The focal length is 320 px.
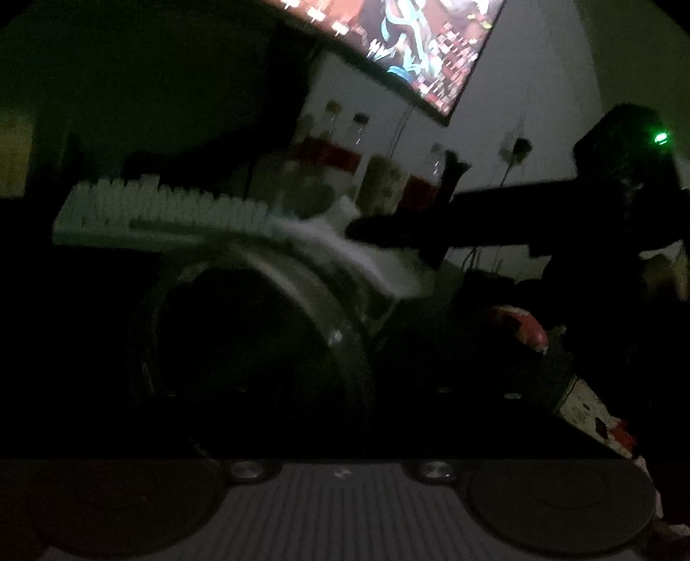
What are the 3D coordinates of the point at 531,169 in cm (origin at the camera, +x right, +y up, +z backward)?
(85.0, 56.5, -116.2)

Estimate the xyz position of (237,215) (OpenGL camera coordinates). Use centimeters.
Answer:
(-12.1, 9.4, -35.4)

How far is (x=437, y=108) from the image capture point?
1.357ft

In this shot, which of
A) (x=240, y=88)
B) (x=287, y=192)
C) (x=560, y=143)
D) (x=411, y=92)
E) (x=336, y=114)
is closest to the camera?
(x=411, y=92)

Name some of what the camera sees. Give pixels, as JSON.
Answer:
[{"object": "white tissue", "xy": [345, 250]}, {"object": "round clear container", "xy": [276, 327]}]

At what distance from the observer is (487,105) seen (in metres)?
0.820

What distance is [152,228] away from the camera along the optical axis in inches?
9.93

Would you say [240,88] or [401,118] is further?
[401,118]

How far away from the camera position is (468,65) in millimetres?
386

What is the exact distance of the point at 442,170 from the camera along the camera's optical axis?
0.651m

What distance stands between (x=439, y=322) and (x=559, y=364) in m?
0.246

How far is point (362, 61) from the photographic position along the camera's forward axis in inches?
12.06

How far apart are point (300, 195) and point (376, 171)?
17.9 centimetres

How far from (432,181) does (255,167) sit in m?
0.369

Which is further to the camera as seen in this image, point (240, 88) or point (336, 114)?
point (336, 114)

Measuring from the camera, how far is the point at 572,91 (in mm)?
1096

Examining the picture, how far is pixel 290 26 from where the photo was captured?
238 mm

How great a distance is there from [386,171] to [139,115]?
459 mm
